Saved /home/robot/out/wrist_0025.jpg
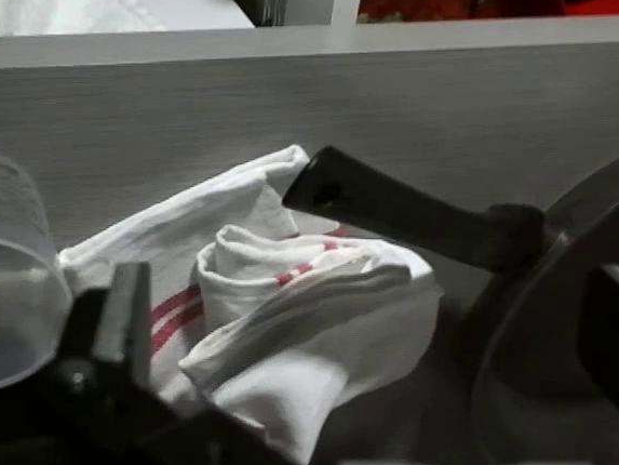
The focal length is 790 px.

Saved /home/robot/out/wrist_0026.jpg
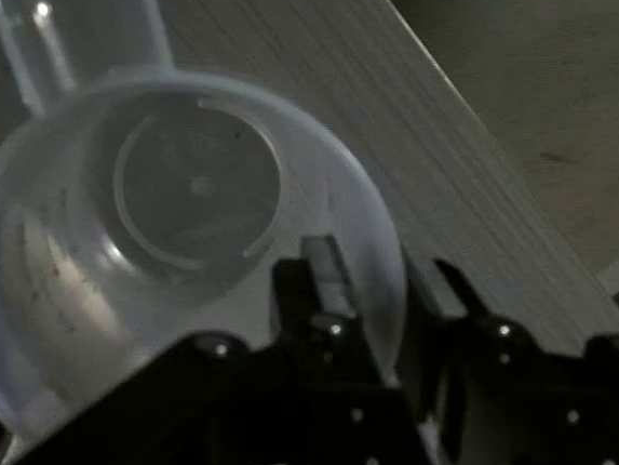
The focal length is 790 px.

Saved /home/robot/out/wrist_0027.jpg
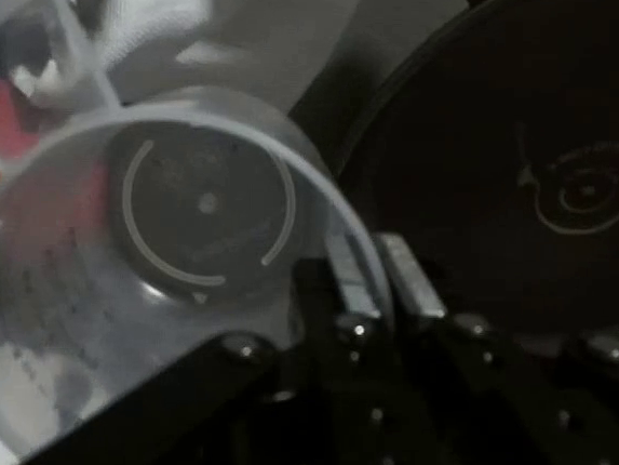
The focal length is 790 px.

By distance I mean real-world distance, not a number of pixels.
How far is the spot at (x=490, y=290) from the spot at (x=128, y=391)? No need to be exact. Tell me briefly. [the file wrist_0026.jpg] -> roughly 148 mm
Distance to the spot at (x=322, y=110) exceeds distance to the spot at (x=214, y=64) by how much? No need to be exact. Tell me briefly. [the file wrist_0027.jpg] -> The spot at (x=322, y=110) sits 63 mm further back.
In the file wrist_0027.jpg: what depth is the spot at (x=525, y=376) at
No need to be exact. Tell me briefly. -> I'd estimate 119 mm.
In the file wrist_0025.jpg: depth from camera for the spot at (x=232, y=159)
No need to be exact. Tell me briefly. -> I'd say 404 mm.
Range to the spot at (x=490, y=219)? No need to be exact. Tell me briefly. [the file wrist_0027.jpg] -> Close to 458 mm.
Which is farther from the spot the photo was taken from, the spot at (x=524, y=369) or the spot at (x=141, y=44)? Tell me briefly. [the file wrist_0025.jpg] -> The spot at (x=524, y=369) sits farther back.
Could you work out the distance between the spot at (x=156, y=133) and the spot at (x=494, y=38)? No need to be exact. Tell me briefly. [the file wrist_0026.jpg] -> 1001 mm
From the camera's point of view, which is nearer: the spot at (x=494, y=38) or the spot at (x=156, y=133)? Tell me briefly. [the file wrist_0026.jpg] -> The closer one is the spot at (x=156, y=133).
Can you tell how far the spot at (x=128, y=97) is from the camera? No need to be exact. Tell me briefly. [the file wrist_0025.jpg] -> Maybe 364 mm.
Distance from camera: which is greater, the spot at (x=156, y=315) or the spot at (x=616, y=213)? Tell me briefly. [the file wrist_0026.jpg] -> The spot at (x=616, y=213), by depth.
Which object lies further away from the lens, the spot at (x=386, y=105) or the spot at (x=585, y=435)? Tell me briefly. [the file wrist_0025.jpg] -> The spot at (x=585, y=435) is farther.
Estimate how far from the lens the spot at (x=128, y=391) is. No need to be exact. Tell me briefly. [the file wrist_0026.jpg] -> Estimated at 109 mm.
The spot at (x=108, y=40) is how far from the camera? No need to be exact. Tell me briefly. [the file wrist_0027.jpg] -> Around 301 mm.
